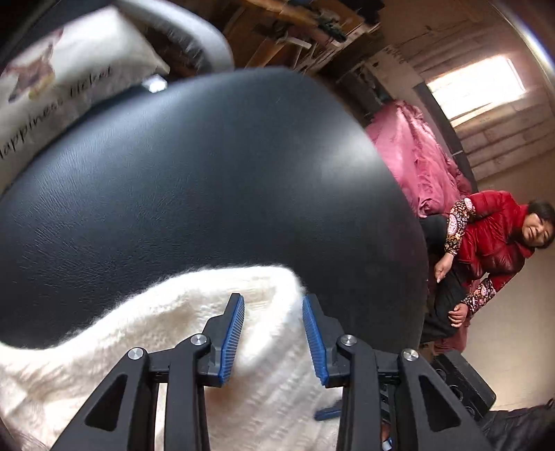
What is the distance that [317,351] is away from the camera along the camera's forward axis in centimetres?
8.0

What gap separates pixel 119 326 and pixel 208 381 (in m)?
0.077

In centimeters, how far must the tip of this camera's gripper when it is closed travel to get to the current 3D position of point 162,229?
9.4

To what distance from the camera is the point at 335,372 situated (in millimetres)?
65

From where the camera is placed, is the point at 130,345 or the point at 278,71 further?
the point at 278,71

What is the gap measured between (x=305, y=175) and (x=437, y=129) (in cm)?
254.8

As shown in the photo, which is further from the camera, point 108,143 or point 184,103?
point 184,103

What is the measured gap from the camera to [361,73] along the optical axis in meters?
1.562

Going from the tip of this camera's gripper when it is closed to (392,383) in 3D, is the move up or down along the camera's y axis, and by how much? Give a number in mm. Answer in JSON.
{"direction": "down", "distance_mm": 22}

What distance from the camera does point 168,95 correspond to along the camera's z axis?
0.545 ft

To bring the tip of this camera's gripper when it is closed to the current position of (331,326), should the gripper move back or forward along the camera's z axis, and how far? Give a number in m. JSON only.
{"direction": "back", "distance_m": 0.040}

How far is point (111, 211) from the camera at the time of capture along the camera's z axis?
0.405ft

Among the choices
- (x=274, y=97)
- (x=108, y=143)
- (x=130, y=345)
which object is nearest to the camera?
(x=130, y=345)

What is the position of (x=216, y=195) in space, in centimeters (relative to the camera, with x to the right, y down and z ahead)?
(-4.8, -3.9, 17.8)

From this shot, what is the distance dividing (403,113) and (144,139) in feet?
6.100

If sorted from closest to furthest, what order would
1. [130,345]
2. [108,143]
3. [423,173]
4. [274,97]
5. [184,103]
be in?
[130,345] < [108,143] < [184,103] < [274,97] < [423,173]

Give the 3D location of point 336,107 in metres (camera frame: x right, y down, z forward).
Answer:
(0.128, -0.269, 0.358)

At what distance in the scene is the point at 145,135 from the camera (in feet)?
0.485

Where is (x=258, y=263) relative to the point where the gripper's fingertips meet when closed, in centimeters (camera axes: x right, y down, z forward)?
(-1.2, -1.6, 4.8)

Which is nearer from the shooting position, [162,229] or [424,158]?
[162,229]

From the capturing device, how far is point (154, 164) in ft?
0.492

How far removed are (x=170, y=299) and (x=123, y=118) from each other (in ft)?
0.541

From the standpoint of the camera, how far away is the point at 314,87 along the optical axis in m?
0.334

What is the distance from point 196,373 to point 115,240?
4.52 inches

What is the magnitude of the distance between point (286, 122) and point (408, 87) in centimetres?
236.8

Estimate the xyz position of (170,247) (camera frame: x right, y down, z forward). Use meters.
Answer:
(-0.076, 0.005, 0.145)

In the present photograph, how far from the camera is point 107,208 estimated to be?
0.122 metres
